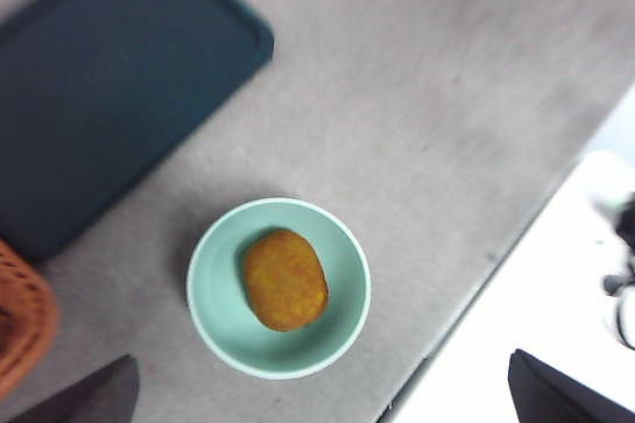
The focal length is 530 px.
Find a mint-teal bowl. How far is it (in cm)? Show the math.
Position in the image: (263, 352)
Edge pixels: (187, 288), (369, 288)
Apparent span = 369 - 187 = 182 px
Physical span ≈ 12.1 cm
Distance from the camera = focal length * physical span / apparent span = 530 * 12.1 / 182 = 35.2 cm
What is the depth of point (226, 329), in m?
0.37
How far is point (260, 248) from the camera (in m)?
0.37
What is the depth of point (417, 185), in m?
0.45
